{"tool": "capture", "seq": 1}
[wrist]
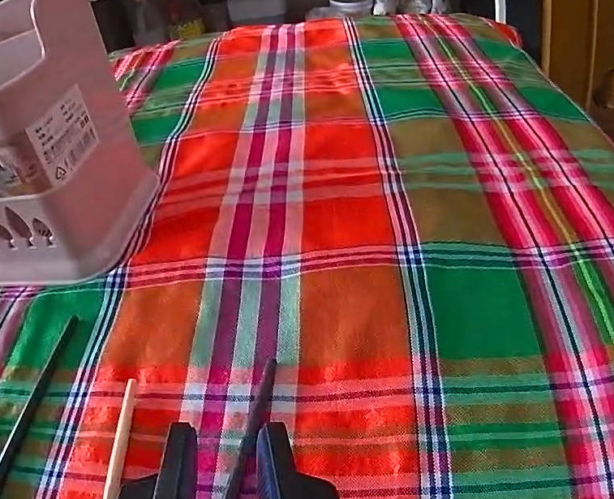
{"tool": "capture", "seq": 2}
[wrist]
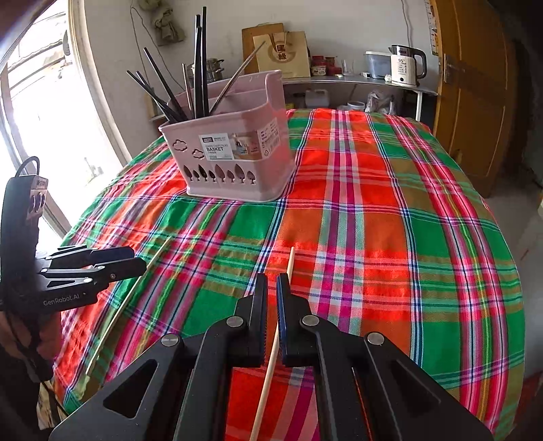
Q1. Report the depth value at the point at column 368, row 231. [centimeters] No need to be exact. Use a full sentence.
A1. Relative to the camera, the point at column 368, row 231 sits at a depth of 19 cm.

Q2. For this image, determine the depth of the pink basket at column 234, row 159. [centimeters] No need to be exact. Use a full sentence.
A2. The pink basket at column 234, row 159 sits 22 cm from the camera.

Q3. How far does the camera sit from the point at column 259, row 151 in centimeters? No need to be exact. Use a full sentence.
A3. The point at column 259, row 151 sits 20 cm from the camera.

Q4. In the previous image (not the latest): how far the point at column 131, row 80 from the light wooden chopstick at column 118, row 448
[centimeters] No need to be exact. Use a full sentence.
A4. The segment joining the point at column 131, row 80 and the light wooden chopstick at column 118, row 448 has a length of 39 cm.

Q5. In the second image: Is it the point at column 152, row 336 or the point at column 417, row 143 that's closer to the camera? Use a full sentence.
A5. For the point at column 152, row 336 versus the point at column 417, row 143, closer to the camera is the point at column 152, row 336.

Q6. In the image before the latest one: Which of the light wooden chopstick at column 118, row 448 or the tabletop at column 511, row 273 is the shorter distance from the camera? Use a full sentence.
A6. Between the light wooden chopstick at column 118, row 448 and the tabletop at column 511, row 273, the one that comes first in depth is the light wooden chopstick.

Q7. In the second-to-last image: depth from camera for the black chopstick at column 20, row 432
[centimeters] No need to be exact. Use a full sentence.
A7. The black chopstick at column 20, row 432 appears at a camera distance of 17 cm.

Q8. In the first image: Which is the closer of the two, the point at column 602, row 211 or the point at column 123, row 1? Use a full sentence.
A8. Of the two, the point at column 602, row 211 and the point at column 123, row 1, the one nearest the camera is the point at column 602, row 211.

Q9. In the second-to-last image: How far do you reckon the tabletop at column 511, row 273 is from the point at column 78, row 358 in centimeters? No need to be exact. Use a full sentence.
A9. The straight-line distance between the tabletop at column 511, row 273 and the point at column 78, row 358 is 19 cm.

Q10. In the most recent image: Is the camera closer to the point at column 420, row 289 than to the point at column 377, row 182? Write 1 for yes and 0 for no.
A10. 1

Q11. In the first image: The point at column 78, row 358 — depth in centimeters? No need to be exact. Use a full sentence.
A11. The point at column 78, row 358 is at a depth of 20 cm.

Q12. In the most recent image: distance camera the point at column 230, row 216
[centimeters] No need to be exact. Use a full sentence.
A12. The estimated depth of the point at column 230, row 216 from the camera is 23 cm.

